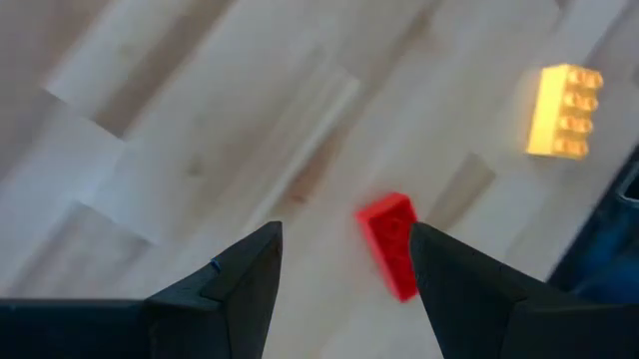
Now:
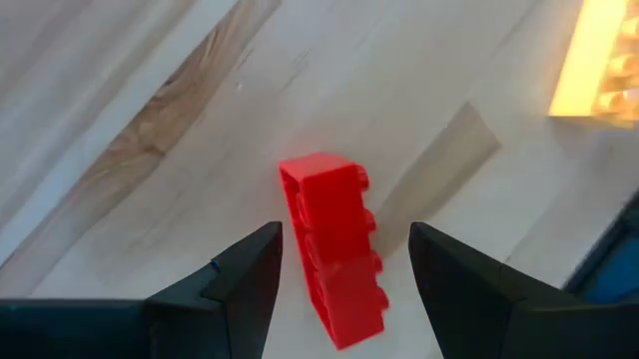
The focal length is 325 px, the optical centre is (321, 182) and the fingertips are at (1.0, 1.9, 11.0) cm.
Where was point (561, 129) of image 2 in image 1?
[537, 160]
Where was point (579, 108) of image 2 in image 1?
[544, 148]
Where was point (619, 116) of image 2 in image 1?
[571, 153]
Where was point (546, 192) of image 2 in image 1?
[532, 203]
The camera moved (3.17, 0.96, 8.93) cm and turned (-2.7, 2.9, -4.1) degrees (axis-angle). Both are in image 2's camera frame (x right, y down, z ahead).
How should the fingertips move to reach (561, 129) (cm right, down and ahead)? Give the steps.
In image 1: (537, 160)
Lens distortion: small
Without the rotation = (537, 160) rotated by (2.7, -2.9, 4.1) degrees = (516, 160)
Disparity in x = 516 − 561 = -45 px
Pixels from centre = 516 − 321 = 195 px
Depth = (focal length × move right − pixels from centre × move ahead) / disparity = (325 × 3.17 − 195 × 8.93) / (-45) = (1030.25 − 1741.35) / (-45) = -711.1 / (-45) = 15.8 cm
Right of the camera = (x − centre x) × depth / focal length = (561 − 321) × 15.8 / 325 = 11.7 cm
Down from the camera = (y − centre y) × depth / focal length = (129 − 182) × 15.8 / 325 = -2.6 cm
From the fingertips = (right, down, depth) − fingertips = (11.7, -2.6, 15.8) − (1.0, 1.9, 11.0) = (10.7, -4.5, 4.8) cm
Would closing now pinch that exact spot? no
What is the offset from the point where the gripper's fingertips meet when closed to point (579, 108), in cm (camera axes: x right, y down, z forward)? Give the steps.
In image 1: (544, 148)
Lens distortion: small
Without the rotation = (544, 148) rotated by (2.7, -2.9, 4.1) degrees = (524, 149)
Disparity in x = 524 − 579 = -55 px
Pixels from centre = 524 − 321 = 203 px
Depth = (focal length × move right − pixels from centre × move ahead) / disparity = (325 × 3.17 − 203 × 8.93) / (-55) = (1030.25 − 1812.79) / (-55) = -782.54 / (-55) = 14.2 cm
Right of the camera = (x − centre x) × depth / focal length = (579 − 321) × 14.2 / 325 = 11.3 cm
Down from the camera = (y − centre y) × depth / focal length = (108 − 182) × 14.2 / 325 = -3.2 cm
From the fingertips = (right, down, depth) − fingertips = (11.3, -3.2, 14.2) − (1.0, 1.9, 11.0) = (10.3, -5.1, 3.2) cm
Would closing now pinch that exact spot? no
